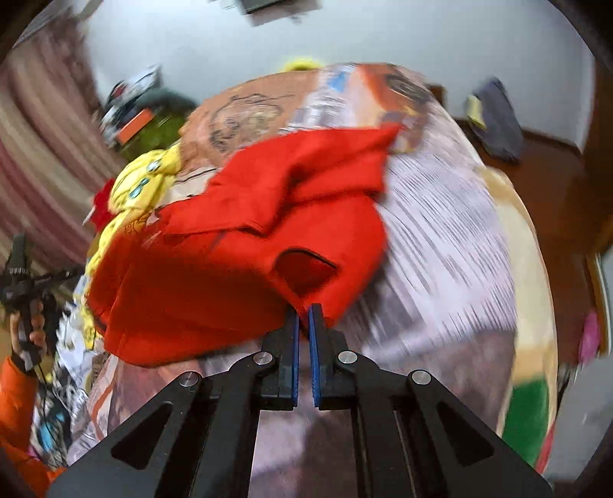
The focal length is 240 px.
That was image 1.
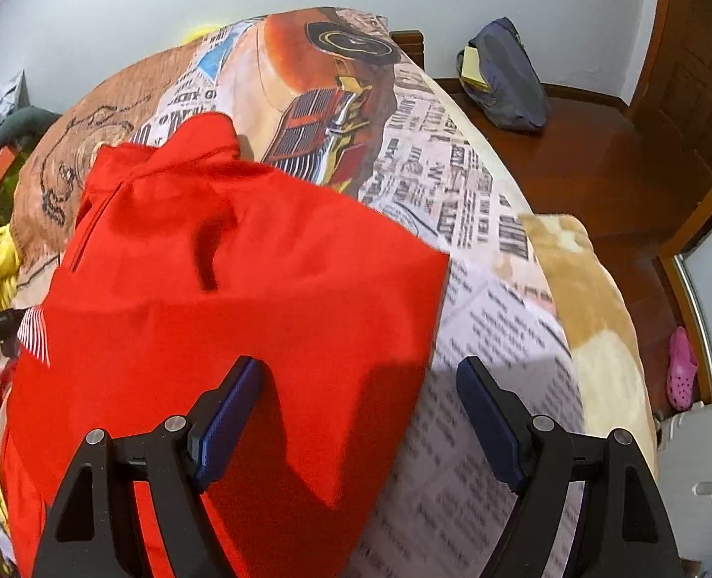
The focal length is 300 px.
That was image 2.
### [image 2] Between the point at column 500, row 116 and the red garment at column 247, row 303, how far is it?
124 cm

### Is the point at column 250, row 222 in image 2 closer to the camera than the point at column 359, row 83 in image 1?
yep

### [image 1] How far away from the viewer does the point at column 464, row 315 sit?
16 cm

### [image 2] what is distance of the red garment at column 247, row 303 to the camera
13 cm

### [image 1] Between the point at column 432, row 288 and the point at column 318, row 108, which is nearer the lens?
the point at column 432, row 288

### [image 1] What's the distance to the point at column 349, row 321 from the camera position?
20 cm

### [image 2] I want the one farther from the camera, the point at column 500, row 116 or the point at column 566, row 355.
the point at column 500, row 116

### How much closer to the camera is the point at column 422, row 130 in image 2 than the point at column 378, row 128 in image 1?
5 cm

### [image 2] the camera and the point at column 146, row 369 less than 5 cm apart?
nope

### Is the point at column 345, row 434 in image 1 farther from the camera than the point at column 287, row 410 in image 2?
yep

